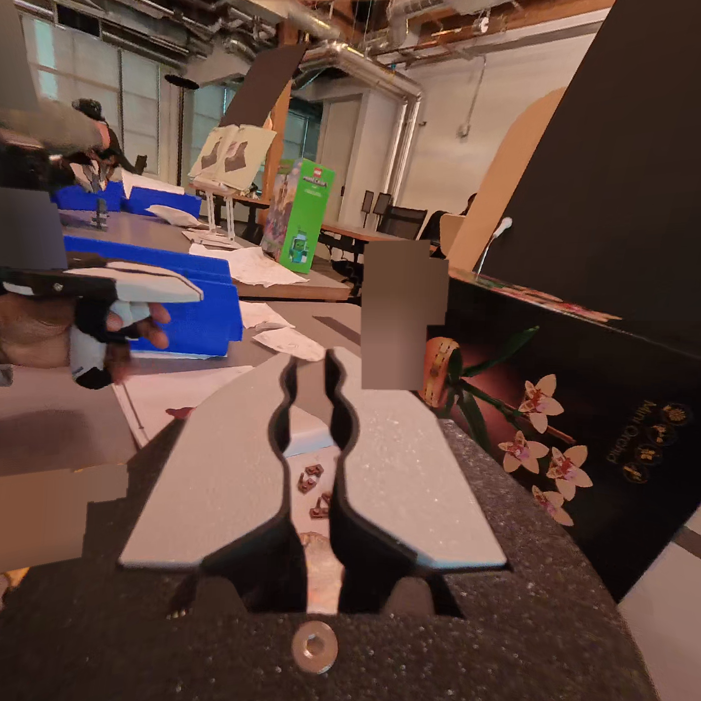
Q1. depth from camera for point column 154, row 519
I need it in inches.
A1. 2.5

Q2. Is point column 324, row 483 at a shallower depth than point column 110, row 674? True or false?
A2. False

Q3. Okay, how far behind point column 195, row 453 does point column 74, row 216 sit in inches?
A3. 37.8

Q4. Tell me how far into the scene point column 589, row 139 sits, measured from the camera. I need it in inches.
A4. 15.9

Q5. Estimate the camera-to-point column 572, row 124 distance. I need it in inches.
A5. 16.5

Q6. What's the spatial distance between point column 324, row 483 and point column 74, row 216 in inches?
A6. 45.3

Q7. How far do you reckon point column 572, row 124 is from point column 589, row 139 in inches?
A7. 1.1

